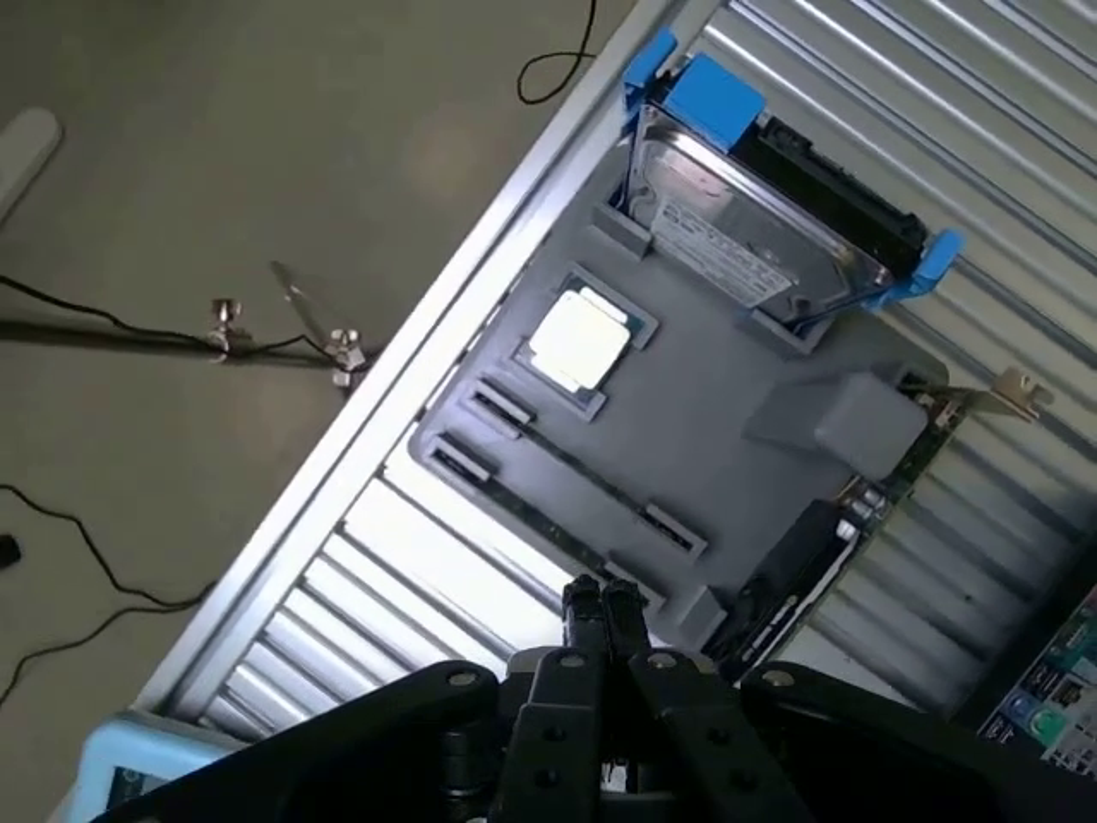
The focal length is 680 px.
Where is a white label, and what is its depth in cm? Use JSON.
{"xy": [712, 240], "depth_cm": 27.3}
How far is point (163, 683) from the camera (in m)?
0.389
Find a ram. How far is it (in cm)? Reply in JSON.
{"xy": [583, 467], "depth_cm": 35.7}
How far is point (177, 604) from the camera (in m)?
1.277
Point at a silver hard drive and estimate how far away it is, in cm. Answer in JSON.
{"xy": [755, 215], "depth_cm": 22.2}
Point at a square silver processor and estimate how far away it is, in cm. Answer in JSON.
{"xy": [580, 338], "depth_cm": 34.6}
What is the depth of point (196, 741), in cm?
35.0
